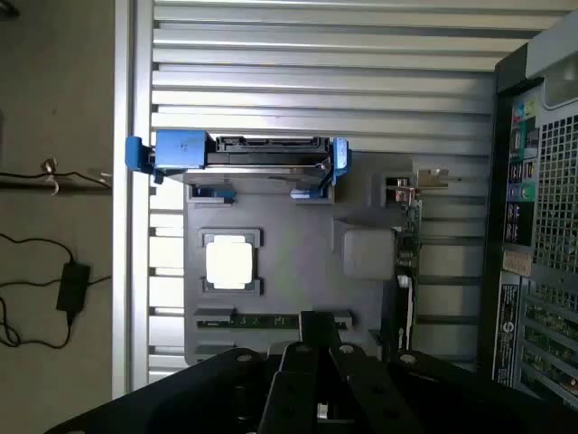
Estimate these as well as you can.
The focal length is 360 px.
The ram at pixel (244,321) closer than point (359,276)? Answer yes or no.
no
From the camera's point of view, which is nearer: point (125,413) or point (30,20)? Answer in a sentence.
Between point (125,413) and point (30,20), the lens is nearest to point (125,413).
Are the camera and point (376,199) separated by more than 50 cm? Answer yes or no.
no
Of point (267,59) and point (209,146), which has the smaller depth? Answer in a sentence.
When point (267,59) and point (209,146) are compared by distance to the camera, the closer is point (209,146).
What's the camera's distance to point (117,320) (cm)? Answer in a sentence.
Point (117,320) sits 35.1 cm from the camera.
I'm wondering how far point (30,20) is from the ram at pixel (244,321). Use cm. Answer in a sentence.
The estimated distance from point (30,20) to the ram at pixel (244,321) is 144.4 cm.
